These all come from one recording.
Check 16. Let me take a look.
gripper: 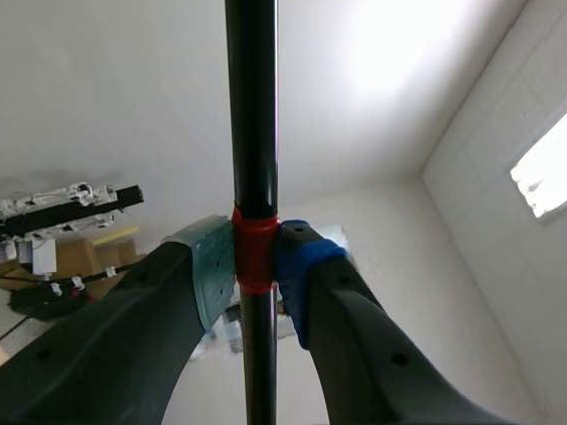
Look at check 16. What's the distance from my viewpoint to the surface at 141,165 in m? Approximately 1.81m.
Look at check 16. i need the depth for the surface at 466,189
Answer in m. Approximately 2.41m.
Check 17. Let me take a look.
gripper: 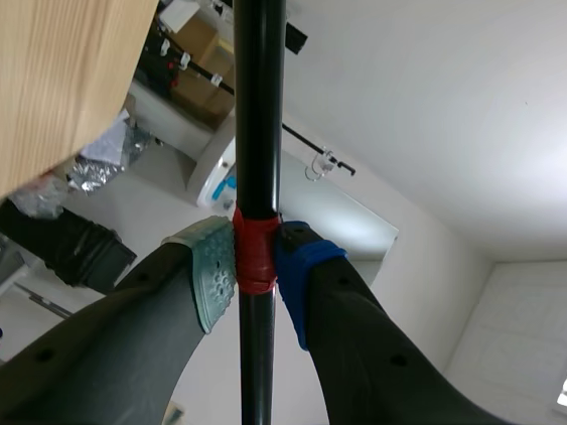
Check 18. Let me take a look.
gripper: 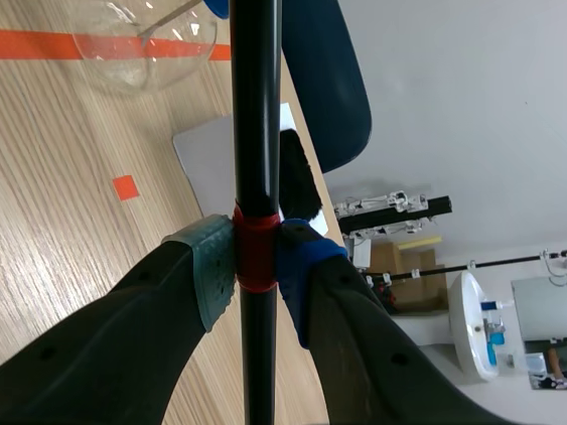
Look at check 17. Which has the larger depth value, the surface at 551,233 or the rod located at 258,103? The surface at 551,233.
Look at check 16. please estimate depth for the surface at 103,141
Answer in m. Approximately 1.59m.
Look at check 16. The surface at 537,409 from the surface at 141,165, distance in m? Approximately 2.56m.
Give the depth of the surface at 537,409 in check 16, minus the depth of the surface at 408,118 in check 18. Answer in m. 0.63m.
